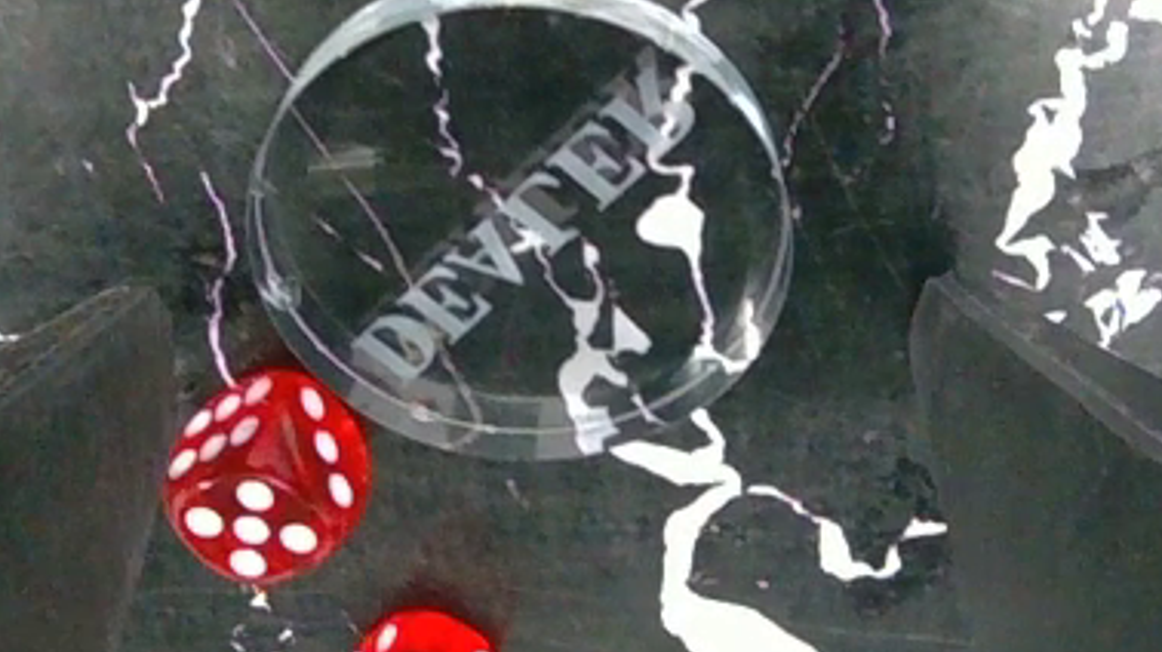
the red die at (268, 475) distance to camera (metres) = 0.148
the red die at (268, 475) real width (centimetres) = 2.3
